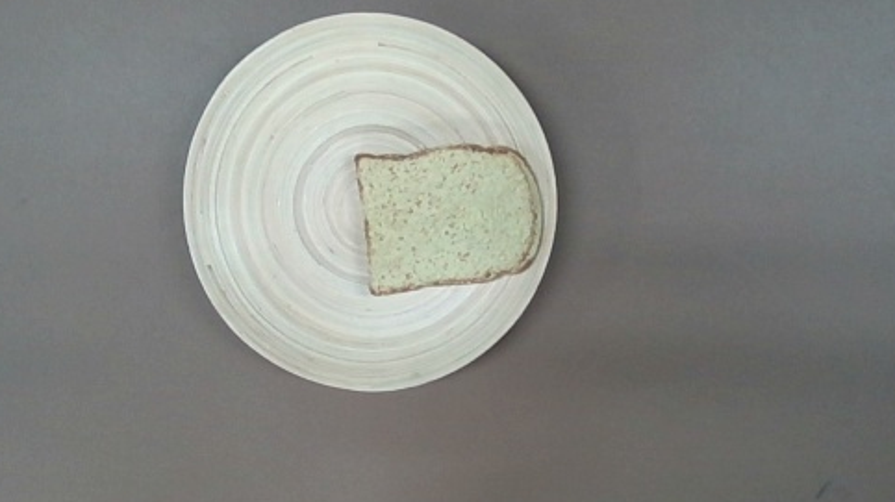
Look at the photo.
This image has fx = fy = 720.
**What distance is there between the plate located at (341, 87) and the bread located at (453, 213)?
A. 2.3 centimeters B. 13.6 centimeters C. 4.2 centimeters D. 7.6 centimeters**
B.

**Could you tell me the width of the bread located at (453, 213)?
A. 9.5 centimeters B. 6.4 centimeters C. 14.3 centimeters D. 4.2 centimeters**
C.

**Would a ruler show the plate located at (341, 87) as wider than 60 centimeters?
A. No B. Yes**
A.

